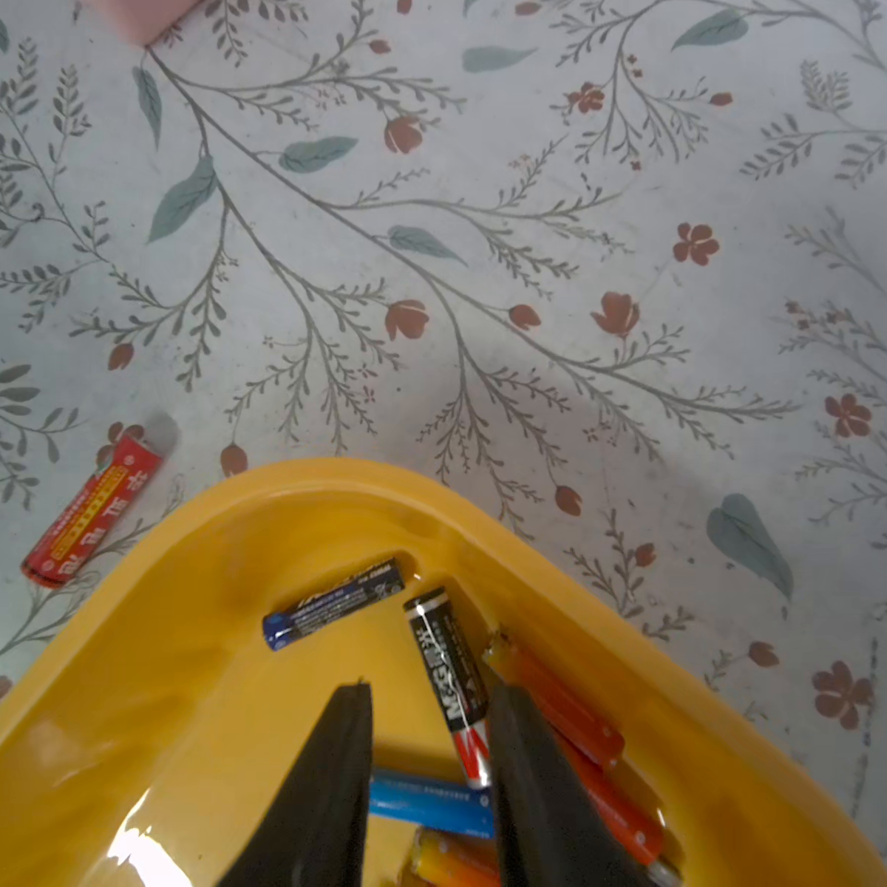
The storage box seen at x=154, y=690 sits 8.0 centimetres from the gripper's fingertips.
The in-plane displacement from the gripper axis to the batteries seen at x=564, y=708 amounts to 3.7 centimetres right and 3.7 centimetres down.
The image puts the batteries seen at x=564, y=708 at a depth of 13.8 centimetres.
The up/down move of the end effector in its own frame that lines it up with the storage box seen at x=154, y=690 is 2.5 centimetres down.
